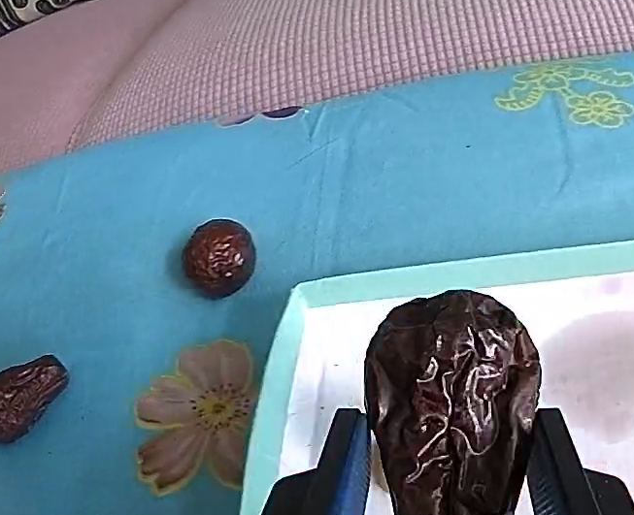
Between the spot at (620, 53) and the spot at (339, 299), the one that lies farther from the camera is the spot at (620, 53).
The depth at the wrinkled dark red date at (450, 432) is eleven centimetres.
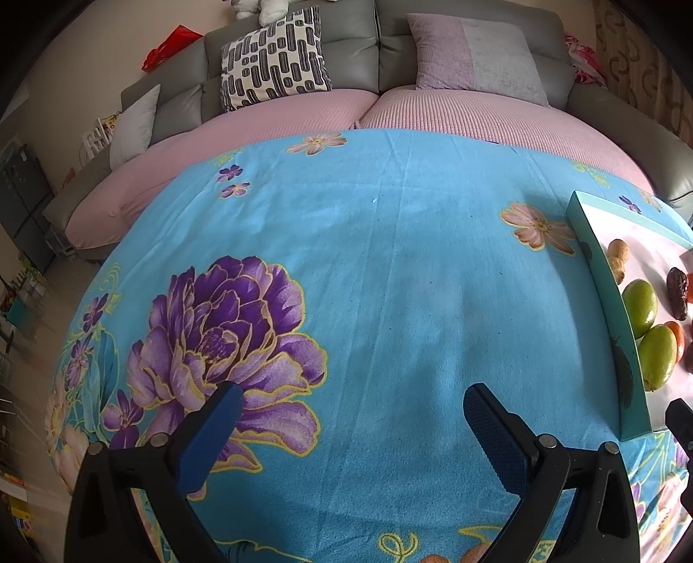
Between the spot at (545, 364) and the bare blue floral tablecloth at (390, 269), the one that lies farther from the camera is the bare blue floral tablecloth at (390, 269).
The depth at the spot at (187, 388) is fifteen centimetres.
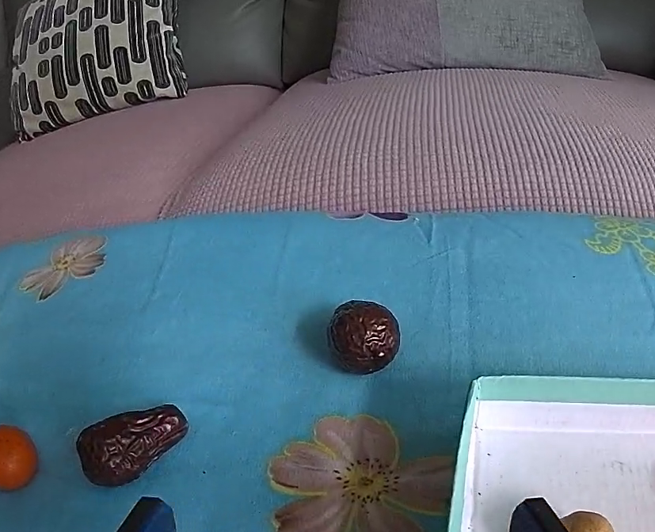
Between the spot at (489, 165) and the long date at (130, 447), the one that lies farther from the camera is the spot at (489, 165).
The depth at the spot at (62, 214) is fifty centimetres.
